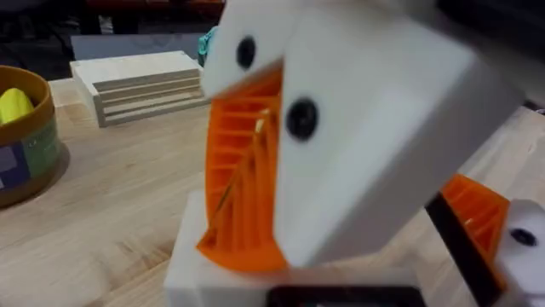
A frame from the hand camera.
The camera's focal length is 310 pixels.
**For the bucket at column 25, row 146 and the stepped wooden block at column 136, row 81, which is farther from the camera?
[A] the stepped wooden block
[B] the bucket**
[A] the stepped wooden block

**Compute the depth of pixel column 70, row 215 in camera coordinates.
[A] 8 cm
[B] 32 cm
[C] 16 cm
[D] 4 cm**
[B] 32 cm

**Straight-line distance, the stepped wooden block at column 136, row 81 to the bucket at column 25, row 146?
[A] 34 cm
[B] 57 cm
[C] 21 cm**
[C] 21 cm

**Has pixel column 433, row 147 got more than 12 cm of space between it and the camera?
[A] No
[B] Yes**
[A] No

**distance camera pixel column 182, row 273
[A] 10 cm
[B] 5 cm
[C] 21 cm**
[A] 10 cm

**what is distance of pixel column 111, row 60 to the camera
[A] 49 cm
[B] 106 cm
[C] 72 cm**
[A] 49 cm

